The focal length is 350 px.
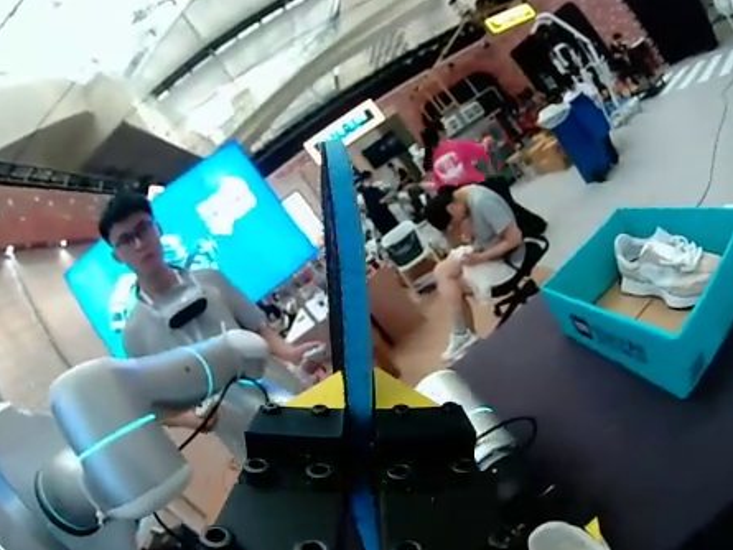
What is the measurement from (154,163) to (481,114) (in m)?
5.77

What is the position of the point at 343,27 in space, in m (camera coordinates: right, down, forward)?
(-0.420, -4.558, 5.222)

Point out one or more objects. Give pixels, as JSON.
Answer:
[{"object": "insole", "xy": [343, 316]}]

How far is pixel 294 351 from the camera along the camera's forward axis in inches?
46.68

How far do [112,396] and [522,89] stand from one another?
6.99 meters

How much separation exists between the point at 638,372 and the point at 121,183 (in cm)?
635.7

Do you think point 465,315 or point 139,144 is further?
point 139,144

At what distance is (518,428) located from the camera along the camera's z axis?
567 mm

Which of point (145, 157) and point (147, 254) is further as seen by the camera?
point (145, 157)

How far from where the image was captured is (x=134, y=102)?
13.014 ft

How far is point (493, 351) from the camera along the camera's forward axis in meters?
0.84

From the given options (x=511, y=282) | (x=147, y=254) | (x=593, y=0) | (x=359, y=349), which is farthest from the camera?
(x=593, y=0)

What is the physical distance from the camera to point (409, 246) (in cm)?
382.3

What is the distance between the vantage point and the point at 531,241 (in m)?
1.93

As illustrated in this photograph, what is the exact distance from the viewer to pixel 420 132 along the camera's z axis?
624.2 cm

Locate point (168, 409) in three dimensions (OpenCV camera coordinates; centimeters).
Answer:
(-27.4, 19.5, 40.5)

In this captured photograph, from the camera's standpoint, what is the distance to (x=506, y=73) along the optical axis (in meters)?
5.38

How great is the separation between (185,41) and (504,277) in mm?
5401
